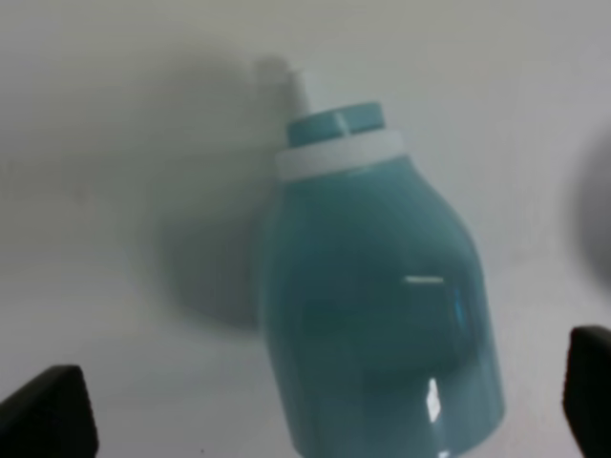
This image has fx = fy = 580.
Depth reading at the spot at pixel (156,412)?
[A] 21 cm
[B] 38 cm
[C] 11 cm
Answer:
A
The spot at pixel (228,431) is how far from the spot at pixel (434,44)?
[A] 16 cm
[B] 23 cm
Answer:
A
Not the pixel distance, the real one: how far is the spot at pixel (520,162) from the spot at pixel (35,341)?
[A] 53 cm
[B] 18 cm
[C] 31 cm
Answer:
B
